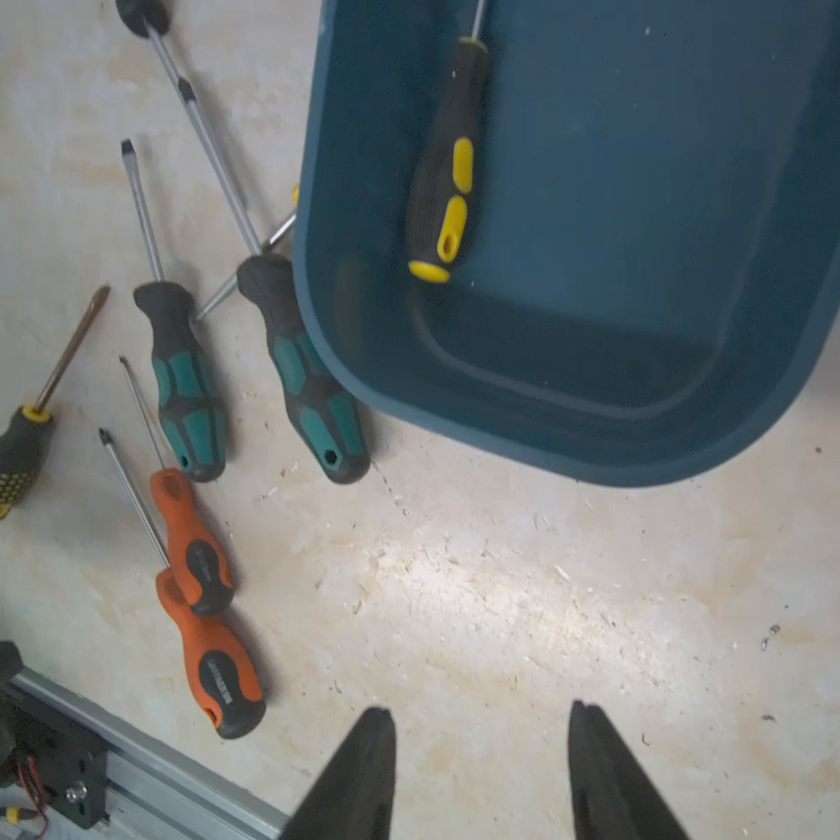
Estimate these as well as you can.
[INFO] the orange-handled screwdriver at [219, 666] approach depth from fingertips (millimeters): 118
[INFO] the black-and-green-handled screwdriver at [186, 383] horizontal side vs hand: left
[INFO] the black-and-green-handled screwdriver at [186, 383] depth from viewpoint (millimeters): 246
[INFO] up/down move to align with the black-and-green-handled screwdriver at [186, 383] (tool frame) (millimeters; positive means up): +5
[INFO] the orange-handled screwdriver at [219, 666] left-right relation to gripper: left
